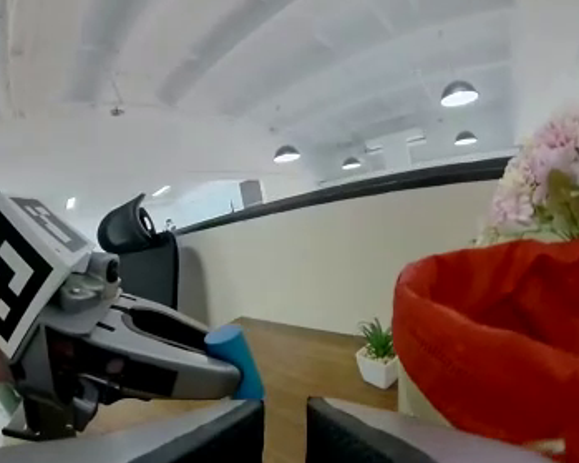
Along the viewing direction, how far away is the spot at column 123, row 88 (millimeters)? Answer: About 3199 millimeters
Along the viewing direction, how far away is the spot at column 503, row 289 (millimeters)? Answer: About 160 millimeters
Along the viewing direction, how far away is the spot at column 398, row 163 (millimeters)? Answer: About 5426 millimeters
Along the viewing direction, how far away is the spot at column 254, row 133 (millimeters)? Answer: About 5250 millimeters
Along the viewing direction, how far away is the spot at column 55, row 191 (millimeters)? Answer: About 3128 millimeters
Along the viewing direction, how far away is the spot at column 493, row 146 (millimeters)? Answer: About 4183 millimeters
